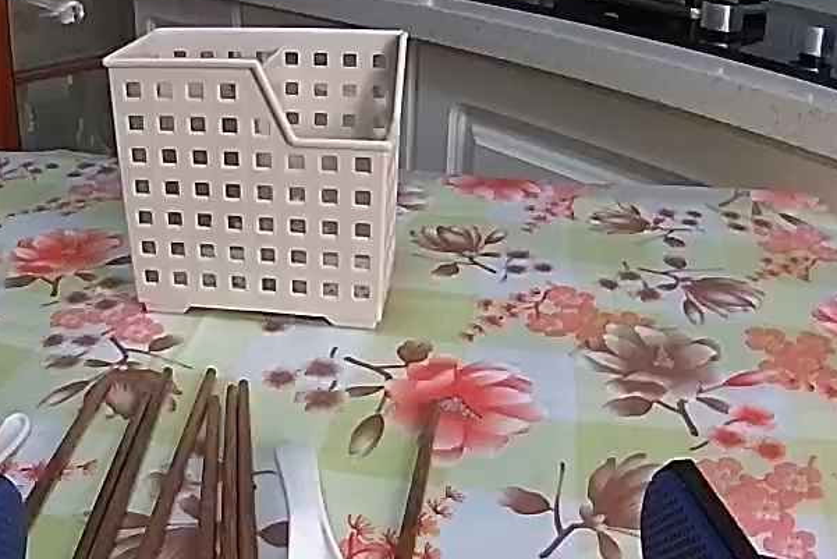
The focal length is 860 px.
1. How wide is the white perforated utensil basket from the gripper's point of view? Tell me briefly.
Somewhere near 0.145 metres.
